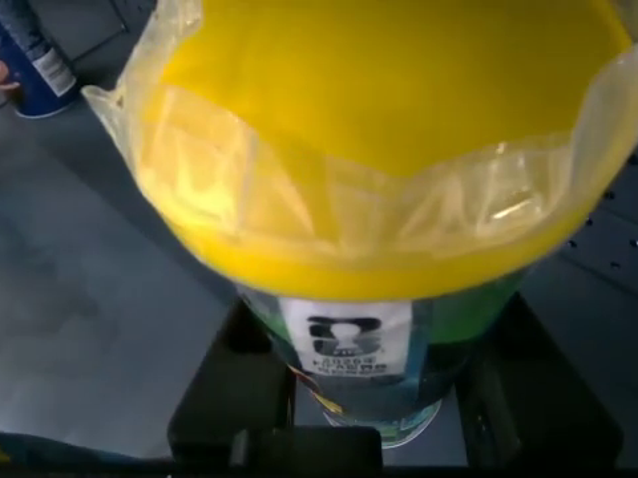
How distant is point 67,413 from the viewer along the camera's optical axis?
0.251 meters

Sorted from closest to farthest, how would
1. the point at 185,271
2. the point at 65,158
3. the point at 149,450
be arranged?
the point at 149,450 < the point at 185,271 < the point at 65,158

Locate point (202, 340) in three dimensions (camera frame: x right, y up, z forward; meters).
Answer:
(-0.070, -0.061, 0.266)

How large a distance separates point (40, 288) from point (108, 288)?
4.9 cm

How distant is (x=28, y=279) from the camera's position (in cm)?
30.7

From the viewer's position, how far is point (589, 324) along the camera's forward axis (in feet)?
0.788

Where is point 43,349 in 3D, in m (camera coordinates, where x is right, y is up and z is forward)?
(-0.170, -0.069, 0.275)

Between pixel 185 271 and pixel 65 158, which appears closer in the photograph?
pixel 185 271

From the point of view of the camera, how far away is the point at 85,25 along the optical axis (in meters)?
0.476

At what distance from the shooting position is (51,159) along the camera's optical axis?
0.372 meters

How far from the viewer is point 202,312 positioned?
27.7 cm

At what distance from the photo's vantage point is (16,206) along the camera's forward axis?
347 millimetres

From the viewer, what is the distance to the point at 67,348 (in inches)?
10.78

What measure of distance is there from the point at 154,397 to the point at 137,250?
0.107 m

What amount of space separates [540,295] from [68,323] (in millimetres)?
291

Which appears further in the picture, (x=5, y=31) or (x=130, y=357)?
(x=5, y=31)

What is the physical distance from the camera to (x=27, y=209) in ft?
1.129

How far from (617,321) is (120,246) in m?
0.319

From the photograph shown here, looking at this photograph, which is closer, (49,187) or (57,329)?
(57,329)

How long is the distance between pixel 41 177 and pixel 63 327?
0.147 m

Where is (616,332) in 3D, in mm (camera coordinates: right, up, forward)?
(164, -52, 236)

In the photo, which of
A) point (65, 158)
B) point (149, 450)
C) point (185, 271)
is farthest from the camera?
point (65, 158)

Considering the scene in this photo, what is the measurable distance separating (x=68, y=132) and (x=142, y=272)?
17.9 cm
